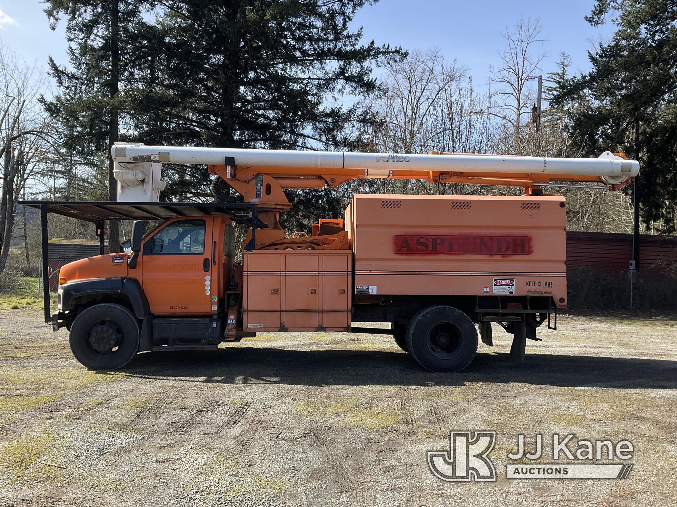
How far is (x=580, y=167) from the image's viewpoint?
8.12m

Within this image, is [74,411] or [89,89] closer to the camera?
[74,411]

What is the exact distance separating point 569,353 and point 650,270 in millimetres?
11320

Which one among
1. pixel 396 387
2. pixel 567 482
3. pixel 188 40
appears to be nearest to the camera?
pixel 567 482

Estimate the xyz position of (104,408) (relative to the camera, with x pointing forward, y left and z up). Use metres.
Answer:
(5.71, 2.67, -1.77)

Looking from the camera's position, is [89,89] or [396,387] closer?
[396,387]

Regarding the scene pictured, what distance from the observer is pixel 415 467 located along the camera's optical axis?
14.0 ft

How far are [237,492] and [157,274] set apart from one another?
184 inches

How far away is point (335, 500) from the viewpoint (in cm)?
370

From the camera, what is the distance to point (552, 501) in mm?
3689

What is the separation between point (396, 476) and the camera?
4.09m

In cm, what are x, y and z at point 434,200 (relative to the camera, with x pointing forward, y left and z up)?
(755, -145, 80)

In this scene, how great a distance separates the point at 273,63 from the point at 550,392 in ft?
46.5

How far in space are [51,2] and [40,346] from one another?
1320 cm

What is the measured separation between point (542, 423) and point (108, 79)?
1723cm

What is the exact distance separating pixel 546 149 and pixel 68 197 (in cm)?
2122

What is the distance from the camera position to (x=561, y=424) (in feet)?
17.3

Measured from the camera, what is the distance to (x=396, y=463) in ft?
14.3

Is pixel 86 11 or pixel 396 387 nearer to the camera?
pixel 396 387

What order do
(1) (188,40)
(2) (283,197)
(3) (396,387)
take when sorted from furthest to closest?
(1) (188,40), (2) (283,197), (3) (396,387)

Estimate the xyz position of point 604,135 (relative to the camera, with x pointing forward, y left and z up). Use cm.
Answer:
(1834, -975, 434)

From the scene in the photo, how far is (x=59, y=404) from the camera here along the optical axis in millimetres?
5848

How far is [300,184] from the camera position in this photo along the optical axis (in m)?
8.52
